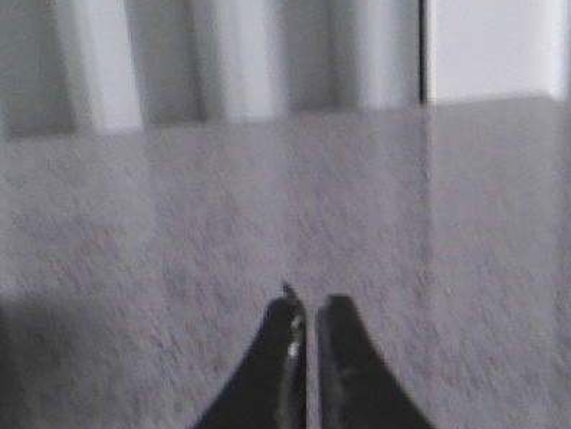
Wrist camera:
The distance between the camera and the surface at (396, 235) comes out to 0.40 m.
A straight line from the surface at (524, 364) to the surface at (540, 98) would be 0.42 m long.
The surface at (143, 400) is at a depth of 0.28 m.
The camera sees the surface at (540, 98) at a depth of 0.65 m.
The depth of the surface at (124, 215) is 0.46 m.
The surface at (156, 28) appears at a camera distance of 0.64 m.
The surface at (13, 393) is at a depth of 0.30 m.
